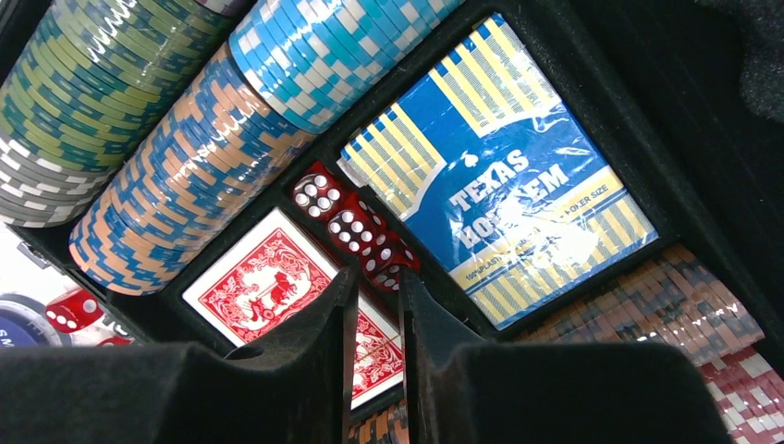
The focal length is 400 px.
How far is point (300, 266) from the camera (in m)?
0.16
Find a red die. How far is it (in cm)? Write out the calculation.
Position in the image: (74, 310)
Opposite edges: (64, 294), (81, 329)
Span in the image = √((81 − 64)² + (329 − 294)²) = 39 px
Real span ≈ 1.9 cm
Distance = focal length × real span ÷ span in the image = 400 × 1.9 ÷ 39 = 19.5 cm
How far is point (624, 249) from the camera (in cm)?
13.6
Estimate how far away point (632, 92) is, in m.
0.11
